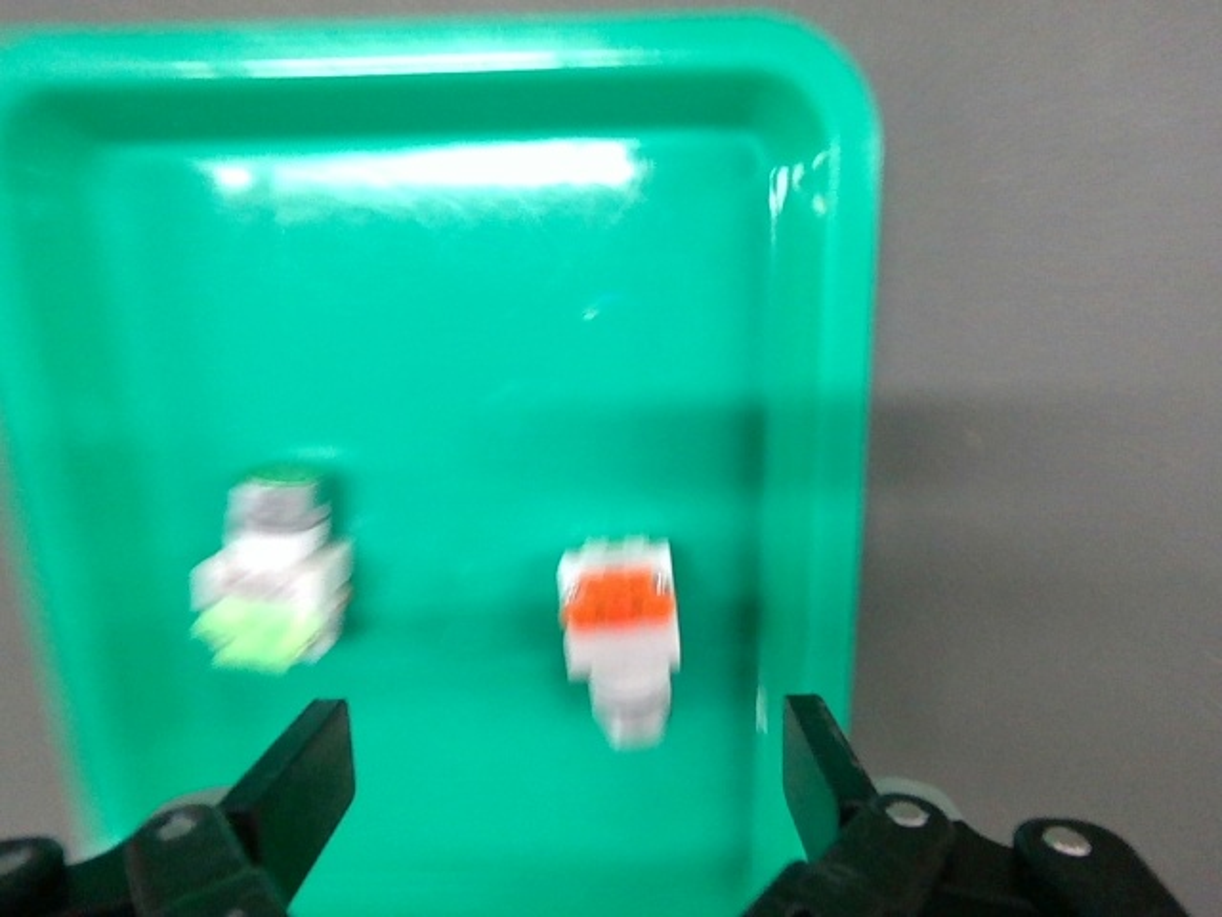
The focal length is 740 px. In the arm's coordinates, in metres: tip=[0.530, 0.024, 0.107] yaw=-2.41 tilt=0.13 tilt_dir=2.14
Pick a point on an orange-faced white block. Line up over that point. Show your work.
Orange-faced white block: pixel (621, 631)
Going straight down, the gripper lands at: (589, 608)
Offset right in the image ≈ 0.010 m
Offset up in the image ≈ -0.008 m
Image right, in the arm's axes = (cos(yaw), sin(yaw)) = (cos(-2.41), sin(-2.41)) = (-0.744, -0.668)
Image up, in the arm's axes = (-sin(yaw), cos(yaw)) = (0.668, -0.744)
Move = offset right × image right + offset up × image up = 0.010 × (-0.744, -0.668) + (-0.008) × (0.668, -0.744) = (-0.013, -0.001) m
Goal = tip + move = (0.530, 0.024) + (-0.013, -0.001) = (0.517, 0.023) m
Length of the move = √((-0.013)² + (-0.001)²) = 0.013 m
Lined up before moving (within 0.02 m)? 0.013 < 0.02, so yes
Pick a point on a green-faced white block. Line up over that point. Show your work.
Green-faced white block: pixel (273, 575)
Going straight down, the gripper lands at: (589, 608)
Offset right in the image ≈ -0.103 m
Offset up in the image ≈ 0.011 m
Image right, in the arm's axes = (cos(yaw), sin(yaw)) = (cos(-2.41), sin(-2.41)) = (-0.744, -0.668)
Image up, in the arm's axes = (-sin(yaw), cos(yaw)) = (0.668, -0.744)
Move = offset right × image right + offset up × image up = -0.103 × (-0.744, -0.668) + 0.011 × (0.668, -0.744) = (0.084, 0.061) m
Goal = tip + move = (0.530, 0.024) + (0.084, 0.061) = (0.614, 0.085) m
Length of the move = √(0.084² + 0.061²) = 0.104 m
Lined up before moving (within 0.02 m)? 0.104 ≥ 0.02, so no
